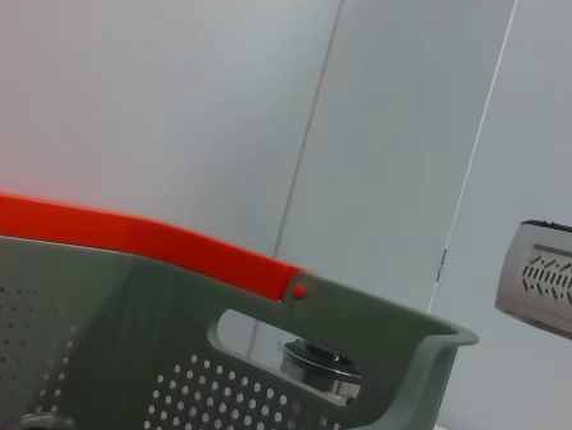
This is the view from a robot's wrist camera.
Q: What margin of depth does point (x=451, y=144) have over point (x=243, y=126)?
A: 32 centimeters
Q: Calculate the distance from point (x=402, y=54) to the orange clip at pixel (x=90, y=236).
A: 41 centimeters
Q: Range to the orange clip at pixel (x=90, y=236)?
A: 48 centimeters
